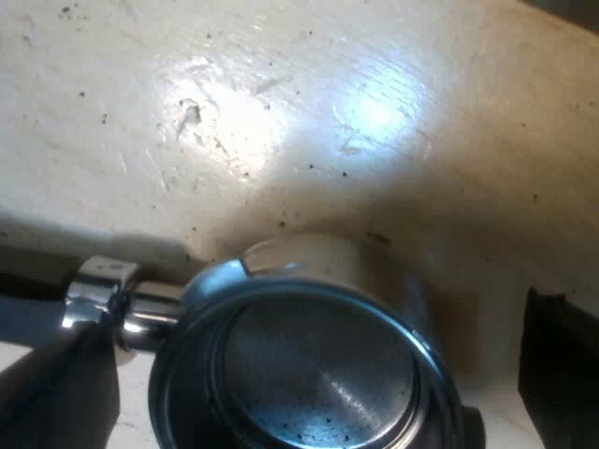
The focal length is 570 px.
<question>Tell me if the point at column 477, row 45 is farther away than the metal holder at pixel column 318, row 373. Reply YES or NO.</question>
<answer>NO.</answer>
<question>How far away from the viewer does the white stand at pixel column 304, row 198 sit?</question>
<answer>13.6 centimetres.</answer>
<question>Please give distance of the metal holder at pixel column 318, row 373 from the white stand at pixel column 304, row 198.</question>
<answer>4.2 centimetres.</answer>
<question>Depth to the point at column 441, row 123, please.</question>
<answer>12.3 centimetres.</answer>
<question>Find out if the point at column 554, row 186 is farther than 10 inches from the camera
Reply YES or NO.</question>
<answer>NO.</answer>
